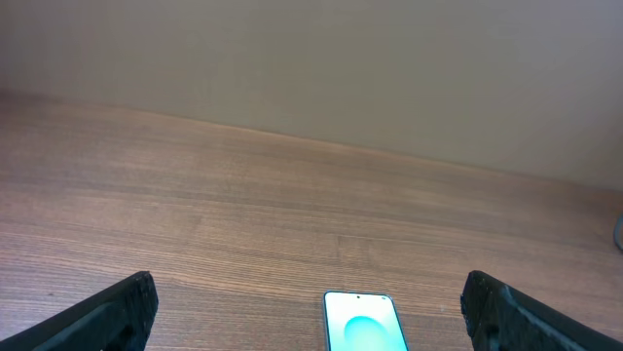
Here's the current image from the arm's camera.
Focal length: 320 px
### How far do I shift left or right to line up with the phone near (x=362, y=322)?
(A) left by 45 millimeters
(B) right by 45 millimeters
(B) right by 45 millimeters

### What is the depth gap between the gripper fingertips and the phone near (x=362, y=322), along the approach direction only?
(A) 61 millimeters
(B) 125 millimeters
(B) 125 millimeters

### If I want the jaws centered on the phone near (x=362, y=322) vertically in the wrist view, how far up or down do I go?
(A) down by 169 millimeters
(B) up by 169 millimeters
(A) down by 169 millimeters

